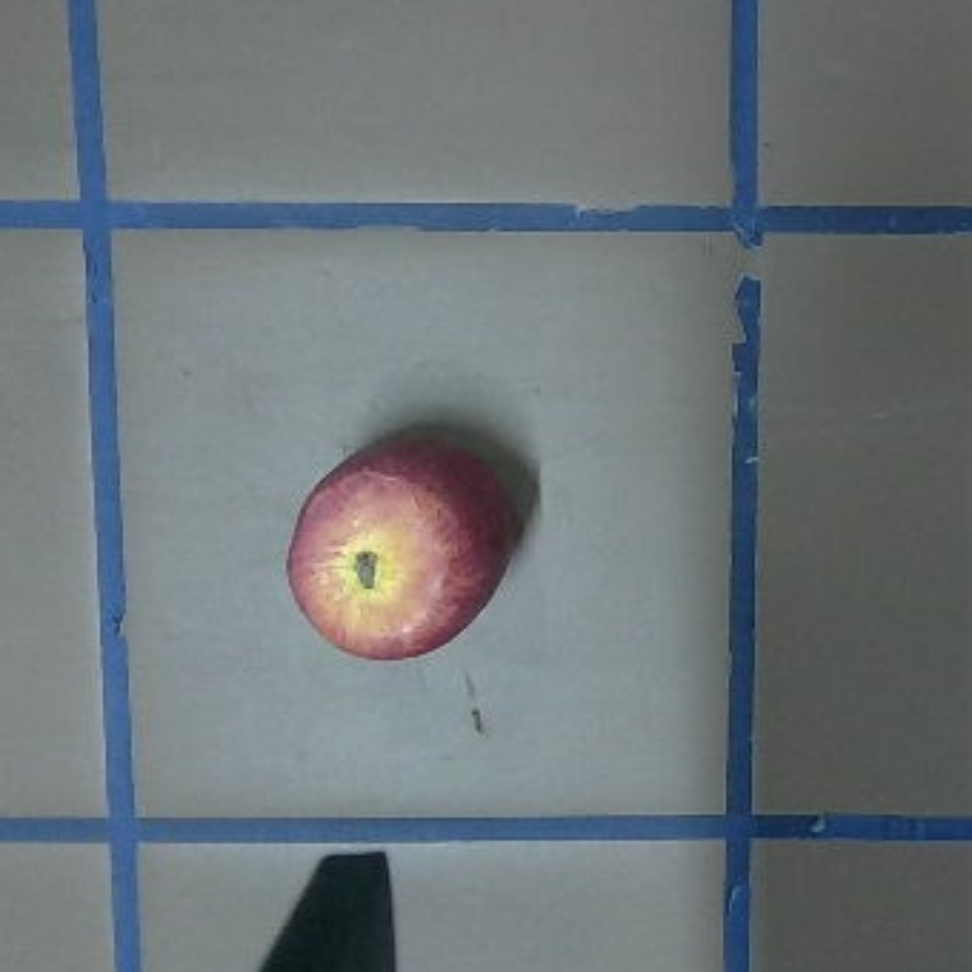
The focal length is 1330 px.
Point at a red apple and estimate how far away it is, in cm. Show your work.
Location: (407, 530)
Edge pixels: (318, 629), (485, 461)
Apparent span = √((485 - 318)² + (629 - 461)²) = 237 px
Physical span ≈ 8.2 cm
Distance = focal length × physical span / apparent span = 1330 × 8.2 / 237 = 46.0 cm
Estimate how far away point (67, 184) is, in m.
0.481
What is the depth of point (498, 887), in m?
0.520
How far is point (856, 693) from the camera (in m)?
0.513
